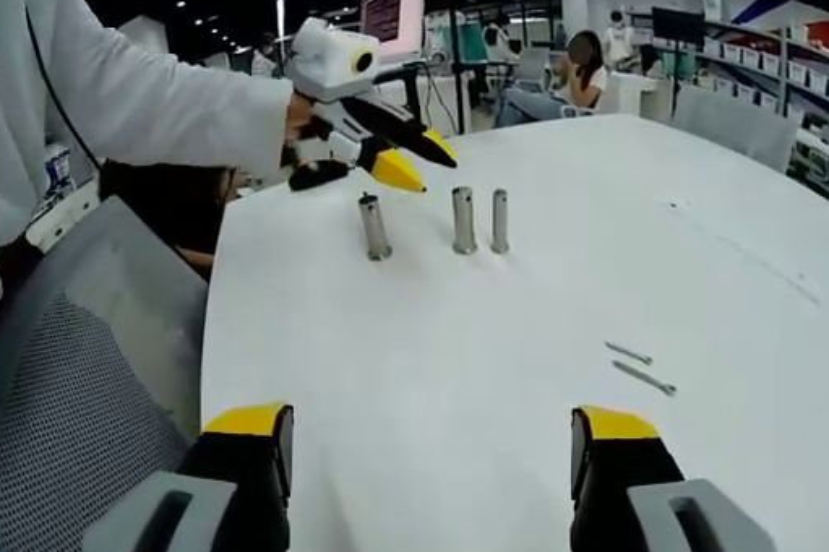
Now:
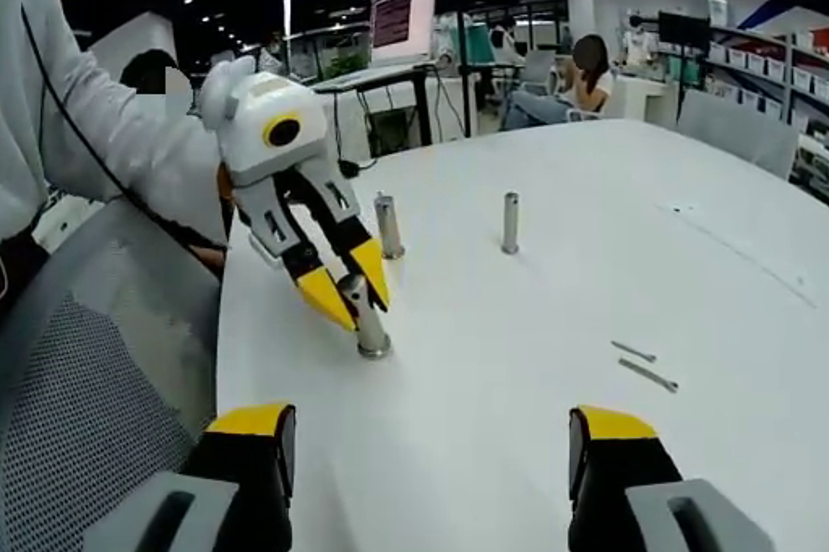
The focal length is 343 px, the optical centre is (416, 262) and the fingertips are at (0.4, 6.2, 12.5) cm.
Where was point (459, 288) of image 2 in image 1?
[448, 288]
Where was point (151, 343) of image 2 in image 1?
[143, 344]
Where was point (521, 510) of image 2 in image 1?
[520, 511]
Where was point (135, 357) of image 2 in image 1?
[127, 359]
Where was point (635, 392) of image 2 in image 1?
[629, 394]
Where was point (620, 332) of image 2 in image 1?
[613, 332]
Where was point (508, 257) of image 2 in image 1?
[498, 256]
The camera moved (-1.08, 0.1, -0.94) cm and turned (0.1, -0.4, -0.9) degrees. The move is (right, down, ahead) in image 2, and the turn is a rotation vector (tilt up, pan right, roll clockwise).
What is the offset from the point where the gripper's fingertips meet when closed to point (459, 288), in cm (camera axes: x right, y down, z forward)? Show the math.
Same point in image 1: (448, 288)
Lens distortion: too large to triangulate
Depth ≈ 30.9 cm
Right of the camera = (x - centre x) · depth / focal length = (459 - 416) · 30.9 / 343 = 3.9 cm
Down from the camera = (y - centre y) · depth / focal length = (288 - 262) · 30.9 / 343 = 2.3 cm
From the fingertips = (right, down, depth) - fingertips = (3.9, 2.3, 30.9) - (0.4, 6.2, 12.5) = (3.5, -3.9, 18.4) cm
Is that point where the fingertips would close? no
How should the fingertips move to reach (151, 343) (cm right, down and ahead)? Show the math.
Same point in image 1: (143, 344)
Lens distortion: too large to triangulate
Depth ≈ 22.9 cm
Right of the camera ≈ -23.3 cm
Down from the camera ≈ 7.1 cm
From the fingertips = (right, down, depth) - fingertips = (-23.3, 7.1, 22.9) - (0.4, 6.2, 12.5) = (-23.7, 0.9, 10.4) cm
Is that point where the fingertips would close? no
